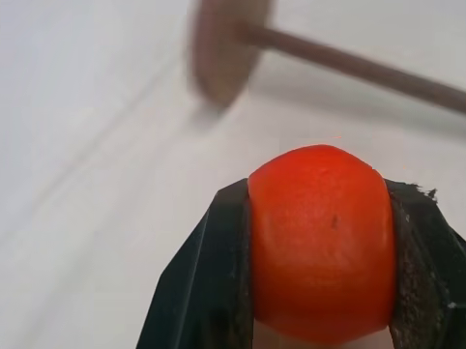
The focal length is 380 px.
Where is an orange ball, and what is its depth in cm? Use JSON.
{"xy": [323, 247], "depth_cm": 7.3}
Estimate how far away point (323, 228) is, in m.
0.074
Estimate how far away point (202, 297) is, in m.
0.061
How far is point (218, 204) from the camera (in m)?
0.078
